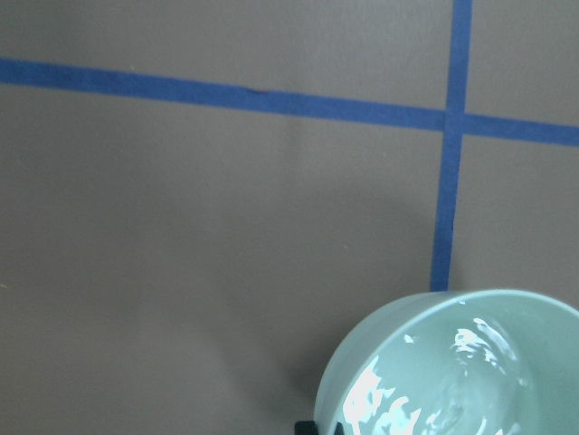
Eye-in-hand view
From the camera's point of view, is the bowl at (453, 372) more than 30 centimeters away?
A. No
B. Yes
A
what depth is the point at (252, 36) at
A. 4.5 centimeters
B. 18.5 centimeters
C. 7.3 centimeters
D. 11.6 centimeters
B
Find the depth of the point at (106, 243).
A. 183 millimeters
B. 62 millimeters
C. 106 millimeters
A
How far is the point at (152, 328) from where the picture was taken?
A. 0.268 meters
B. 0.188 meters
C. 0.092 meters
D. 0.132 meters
B
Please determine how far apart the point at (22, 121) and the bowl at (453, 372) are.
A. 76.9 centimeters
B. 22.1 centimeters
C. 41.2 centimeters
B
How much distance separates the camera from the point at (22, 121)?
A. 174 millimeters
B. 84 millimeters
A
